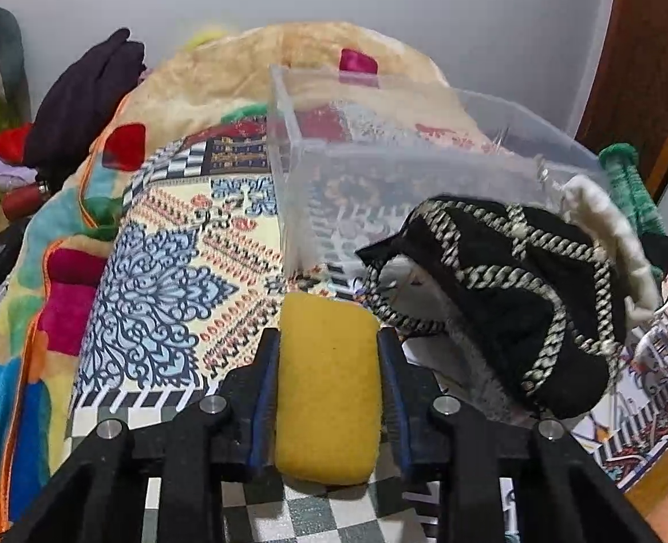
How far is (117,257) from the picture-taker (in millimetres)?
182

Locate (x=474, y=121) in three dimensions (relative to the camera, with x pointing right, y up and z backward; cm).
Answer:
(14.3, 15.0, -31.2)

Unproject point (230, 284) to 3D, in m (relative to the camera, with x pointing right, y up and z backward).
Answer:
(-0.054, -0.007, -0.178)

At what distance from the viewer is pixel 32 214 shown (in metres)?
0.527

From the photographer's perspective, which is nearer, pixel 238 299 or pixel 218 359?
pixel 218 359

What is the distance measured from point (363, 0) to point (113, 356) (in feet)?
5.083

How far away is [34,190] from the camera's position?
0.531 m

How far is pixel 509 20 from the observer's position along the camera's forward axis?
1.257 meters

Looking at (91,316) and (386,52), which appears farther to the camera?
(386,52)

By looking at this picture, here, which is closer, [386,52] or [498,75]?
[386,52]

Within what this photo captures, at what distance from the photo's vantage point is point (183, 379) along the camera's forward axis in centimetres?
13.5

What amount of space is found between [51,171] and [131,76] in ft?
0.885

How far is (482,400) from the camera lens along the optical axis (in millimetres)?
130

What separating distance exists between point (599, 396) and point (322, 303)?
0.391 ft

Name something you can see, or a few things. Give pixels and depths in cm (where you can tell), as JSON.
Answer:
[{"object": "clear plastic box", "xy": [331, 150]}, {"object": "yellow sponge", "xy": [328, 390], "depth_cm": 10.3}]

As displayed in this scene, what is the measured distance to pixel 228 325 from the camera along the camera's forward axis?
160mm

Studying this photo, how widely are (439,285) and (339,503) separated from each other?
89mm

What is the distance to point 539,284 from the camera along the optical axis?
11.3 centimetres
